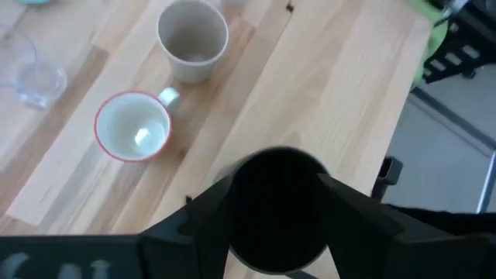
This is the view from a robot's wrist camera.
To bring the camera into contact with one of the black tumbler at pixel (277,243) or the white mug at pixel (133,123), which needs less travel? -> the black tumbler
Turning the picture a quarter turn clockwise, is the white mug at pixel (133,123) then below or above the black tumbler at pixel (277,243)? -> above
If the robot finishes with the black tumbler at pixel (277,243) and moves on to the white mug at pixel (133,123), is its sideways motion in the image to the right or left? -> left
